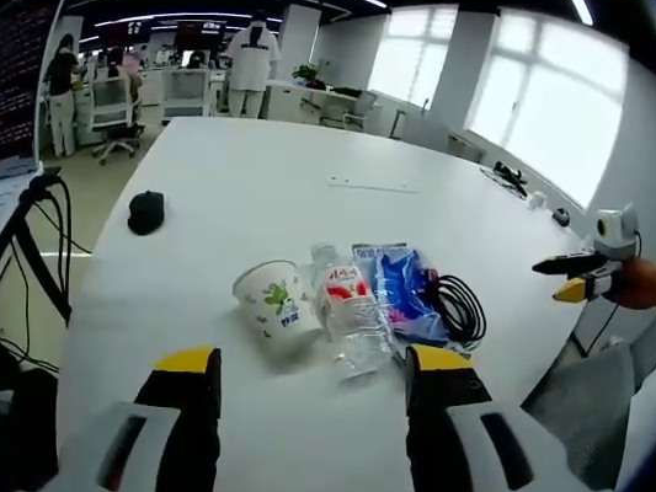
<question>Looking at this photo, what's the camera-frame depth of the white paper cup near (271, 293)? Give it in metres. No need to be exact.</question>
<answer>0.23 metres or so.</answer>
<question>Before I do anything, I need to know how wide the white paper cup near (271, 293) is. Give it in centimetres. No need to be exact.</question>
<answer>Around 6 centimetres, I'd say.</answer>
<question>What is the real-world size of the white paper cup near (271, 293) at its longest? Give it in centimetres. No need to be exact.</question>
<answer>Approximately 9 centimetres.</answer>
